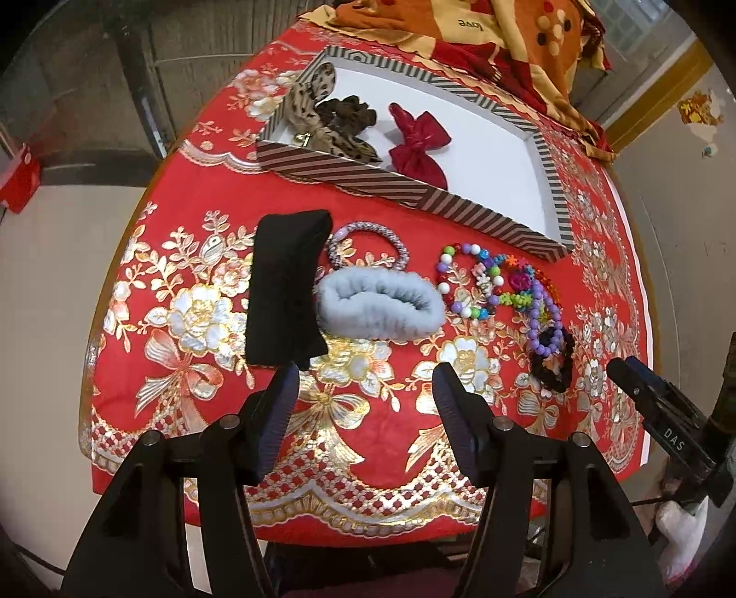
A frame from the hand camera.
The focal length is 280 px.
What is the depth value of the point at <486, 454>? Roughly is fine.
around 7 cm

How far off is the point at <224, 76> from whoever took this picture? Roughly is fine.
around 65 cm

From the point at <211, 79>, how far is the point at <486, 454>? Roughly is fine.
around 116 cm

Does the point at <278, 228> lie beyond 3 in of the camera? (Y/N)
Y

